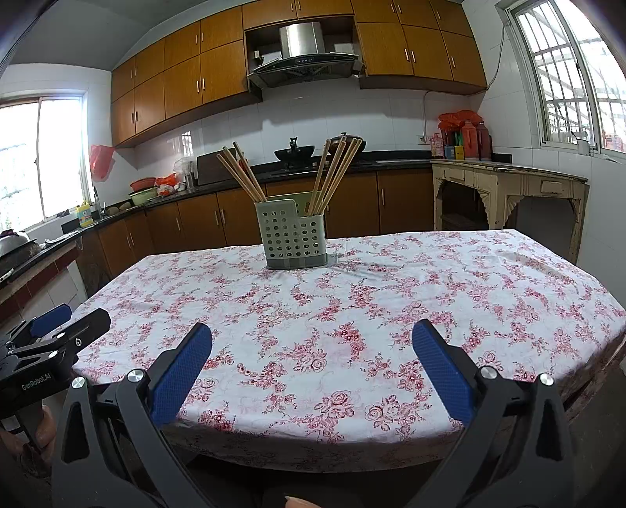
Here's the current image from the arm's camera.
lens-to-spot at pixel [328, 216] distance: 1.7 m
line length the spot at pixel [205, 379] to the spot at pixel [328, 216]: 1.5 m
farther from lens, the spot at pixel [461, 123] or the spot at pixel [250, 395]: the spot at pixel [461, 123]
